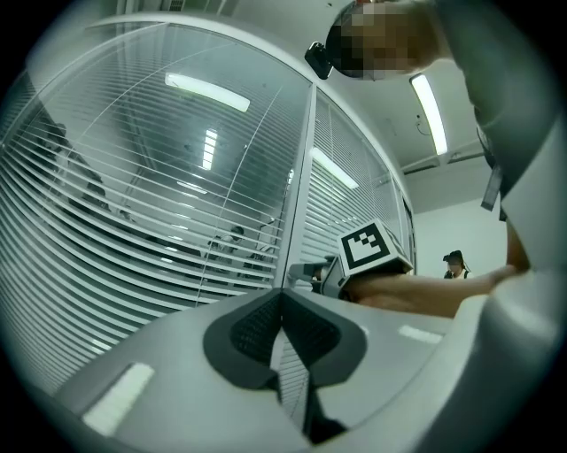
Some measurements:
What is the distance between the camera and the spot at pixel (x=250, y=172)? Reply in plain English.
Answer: The picture puts the spot at pixel (x=250, y=172) at a depth of 31.8cm.
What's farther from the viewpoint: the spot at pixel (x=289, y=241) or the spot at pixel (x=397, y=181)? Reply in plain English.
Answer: Out of the spot at pixel (x=289, y=241) and the spot at pixel (x=397, y=181), the one further from the camera is the spot at pixel (x=397, y=181).
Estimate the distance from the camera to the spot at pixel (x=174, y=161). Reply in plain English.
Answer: The camera sees the spot at pixel (x=174, y=161) at a depth of 22.2cm.
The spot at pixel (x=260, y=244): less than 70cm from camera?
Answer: yes
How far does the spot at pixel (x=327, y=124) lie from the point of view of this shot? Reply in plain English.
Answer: By my estimate, the spot at pixel (x=327, y=124) is 64.8cm from the camera.
